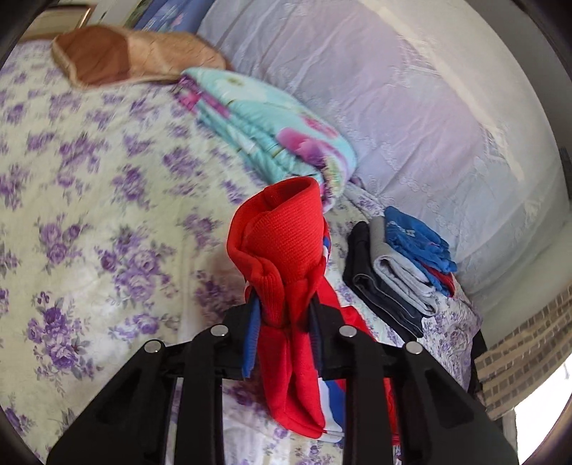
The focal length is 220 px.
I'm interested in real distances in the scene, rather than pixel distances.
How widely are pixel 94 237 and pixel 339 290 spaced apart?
0.354 m

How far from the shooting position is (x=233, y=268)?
0.745 ft

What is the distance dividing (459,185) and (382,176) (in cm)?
31.6

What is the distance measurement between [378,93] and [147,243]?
2.529 feet

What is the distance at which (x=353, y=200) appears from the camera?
68.7cm

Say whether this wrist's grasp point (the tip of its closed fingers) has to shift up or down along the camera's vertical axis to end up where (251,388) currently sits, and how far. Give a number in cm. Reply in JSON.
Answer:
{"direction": "down", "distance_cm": 9.0}

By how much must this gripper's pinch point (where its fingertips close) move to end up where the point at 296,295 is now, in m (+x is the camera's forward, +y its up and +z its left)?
(-0.029, 0.006, -0.007)

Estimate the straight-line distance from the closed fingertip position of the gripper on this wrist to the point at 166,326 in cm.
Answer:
9.9

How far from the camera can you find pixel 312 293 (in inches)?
4.09

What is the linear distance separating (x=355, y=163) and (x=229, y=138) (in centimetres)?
48.2

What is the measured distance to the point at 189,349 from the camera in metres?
0.065

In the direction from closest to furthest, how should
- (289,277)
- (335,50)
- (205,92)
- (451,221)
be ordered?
(289,277)
(205,92)
(335,50)
(451,221)

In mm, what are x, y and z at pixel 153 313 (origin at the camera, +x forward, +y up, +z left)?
(144, -62, 102)

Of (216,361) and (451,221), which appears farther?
(451,221)

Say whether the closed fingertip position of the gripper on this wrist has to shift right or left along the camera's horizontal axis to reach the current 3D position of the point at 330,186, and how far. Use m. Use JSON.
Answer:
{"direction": "right", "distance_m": 0.085}

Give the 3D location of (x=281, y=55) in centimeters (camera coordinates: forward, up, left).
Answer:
(59.3, 64.1, 0.5)

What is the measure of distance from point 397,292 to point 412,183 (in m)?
0.479

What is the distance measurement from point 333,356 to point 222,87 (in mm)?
488

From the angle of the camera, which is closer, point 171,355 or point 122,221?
point 171,355

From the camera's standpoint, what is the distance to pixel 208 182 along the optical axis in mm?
280

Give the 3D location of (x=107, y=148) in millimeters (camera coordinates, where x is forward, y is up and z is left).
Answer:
(182, 102, 205)

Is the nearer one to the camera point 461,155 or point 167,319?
point 167,319

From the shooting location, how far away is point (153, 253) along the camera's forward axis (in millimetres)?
175

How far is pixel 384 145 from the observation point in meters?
0.658

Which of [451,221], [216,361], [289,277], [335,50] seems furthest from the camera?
[451,221]

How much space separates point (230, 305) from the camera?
7.77 inches

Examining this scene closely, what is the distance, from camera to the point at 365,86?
0.577m
